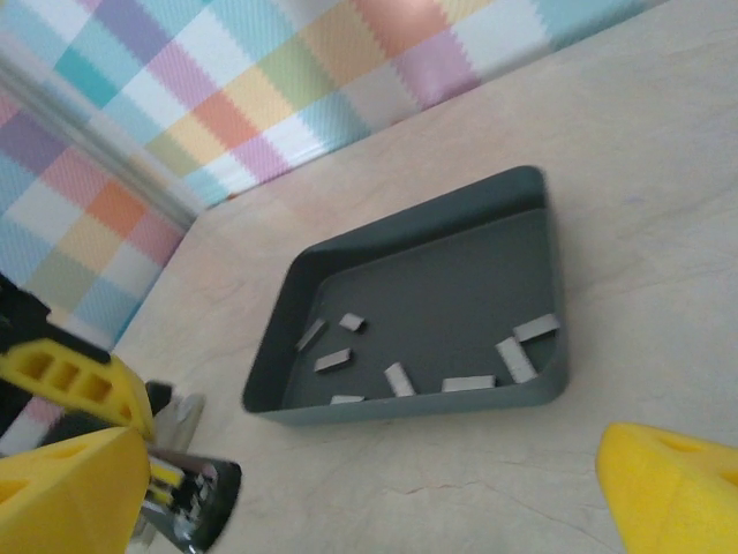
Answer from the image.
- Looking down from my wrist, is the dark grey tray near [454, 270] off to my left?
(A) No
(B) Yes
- A
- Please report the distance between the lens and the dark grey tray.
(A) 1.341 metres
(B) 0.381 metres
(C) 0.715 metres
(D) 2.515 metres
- B
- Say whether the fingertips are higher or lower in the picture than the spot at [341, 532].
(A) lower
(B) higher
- B
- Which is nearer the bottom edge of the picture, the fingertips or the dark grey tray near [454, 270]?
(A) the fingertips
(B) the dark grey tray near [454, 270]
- A
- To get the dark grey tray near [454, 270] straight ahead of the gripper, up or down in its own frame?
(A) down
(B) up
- A
